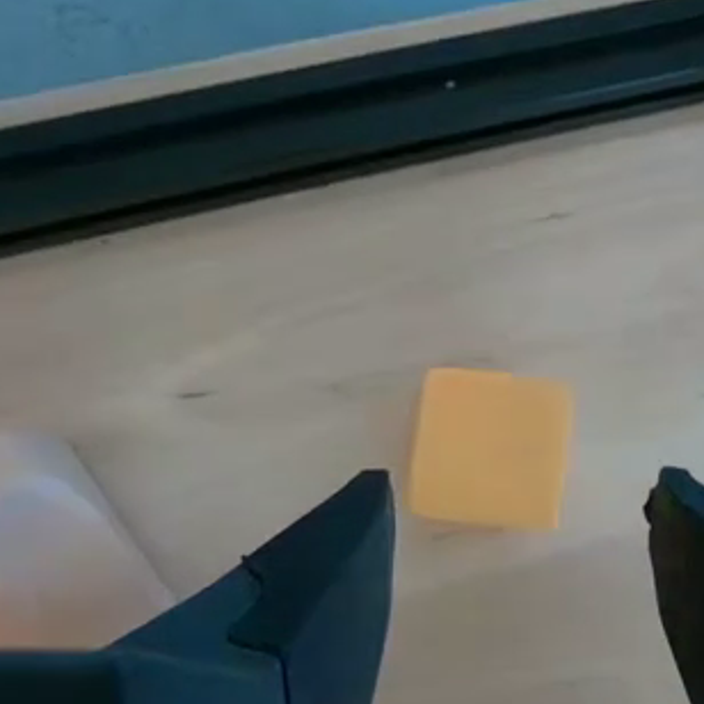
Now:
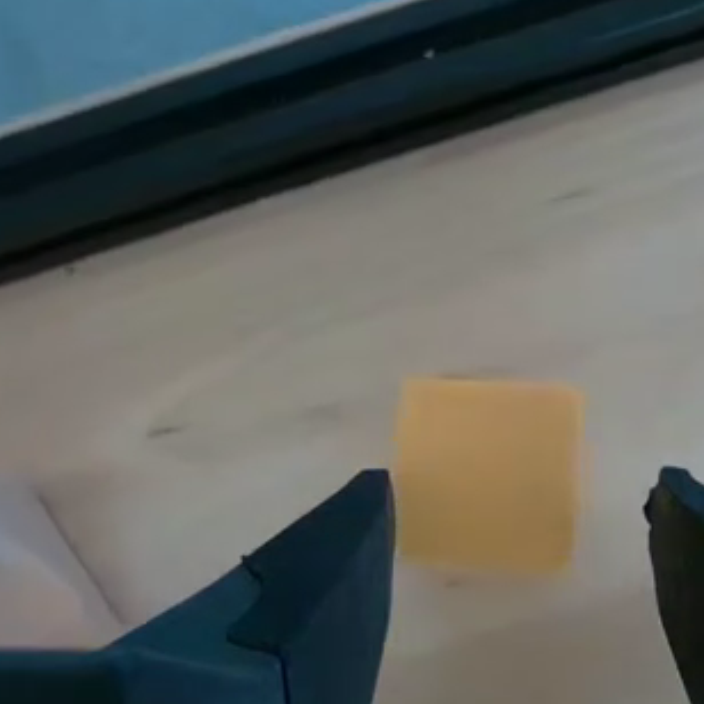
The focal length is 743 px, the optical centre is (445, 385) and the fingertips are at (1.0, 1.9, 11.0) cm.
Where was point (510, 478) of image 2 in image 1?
[517, 456]
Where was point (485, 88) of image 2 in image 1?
[494, 119]
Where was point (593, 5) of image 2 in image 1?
[586, 61]
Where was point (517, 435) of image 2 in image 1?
[521, 421]
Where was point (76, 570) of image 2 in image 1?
[116, 516]
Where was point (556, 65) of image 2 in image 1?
[553, 107]
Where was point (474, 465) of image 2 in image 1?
[486, 444]
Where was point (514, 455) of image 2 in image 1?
[519, 437]
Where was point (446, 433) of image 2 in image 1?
[462, 417]
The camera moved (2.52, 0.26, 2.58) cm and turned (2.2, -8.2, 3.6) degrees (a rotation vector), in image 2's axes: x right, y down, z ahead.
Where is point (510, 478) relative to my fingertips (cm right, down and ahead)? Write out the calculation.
In image 1: (517, 456)
Lens distortion: small
Corrected for the turn = (517, 456) rotated by (-2.2, 8.2, -3.6) degrees = (633, 479)
Disparity in x = 633 − 510 = 123 px
Pixels from centre = 633 − 445 = 188 px
Depth = (focal length × move right − pixels from centre × move ahead) / disparity = (743 × 2.52 − 188 × 2.58) / 123 = (1872.36 − 485.04) / 123 = 1387.32 / 123 = 11.3 cm
Right of the camera = (x − centre x) × depth / focal length = (510 − 445) × 11.3 / 743 = 1.0 cm
Down from the camera = (y − centre y) × depth / focal length = (478 − 385) × 11.3 / 743 = 1.4 cm
From the fingertips = (right, down, depth) − fingertips = (1.0, 1.4, 11.3) − (1.0, 1.9, 11.0) = (0.0, -0.5, 0.3) cm
Between the fingers? yes
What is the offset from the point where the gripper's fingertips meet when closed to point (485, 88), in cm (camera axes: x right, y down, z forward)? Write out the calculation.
In image 1: (494, 119)
Lens distortion: small
Corrected for the turn = (494, 119) rotated by (-2.2, 8.2, -3.6) degrees = (585, 140)
Disparity in x = 585 − 485 = 100 px
Pixels from centre = 585 − 445 = 140 px
Depth = (focal length × move right − pixels from centre × move ahead) / disparity = (743 × 2.52 − 140 × 2.58) / 100 = (1872.36 − 361.2) / 100 = 1511.16 / 100 = 15.1 cm
Right of the camera = (x − centre x) × depth / focal length = (485 − 445) × 15.1 / 743 = 0.8 cm
Down from the camera = (y − centre y) × depth / focal length = (88 − 385) × 15.1 / 743 = -6.0 cm
From the fingertips = (right, down, depth) − fingertips = (0.8, -6.0, 15.1) − (1.0, 1.9, 11.0) = (-0.2, -7.9, 4.1) cm
Between the fingers? no
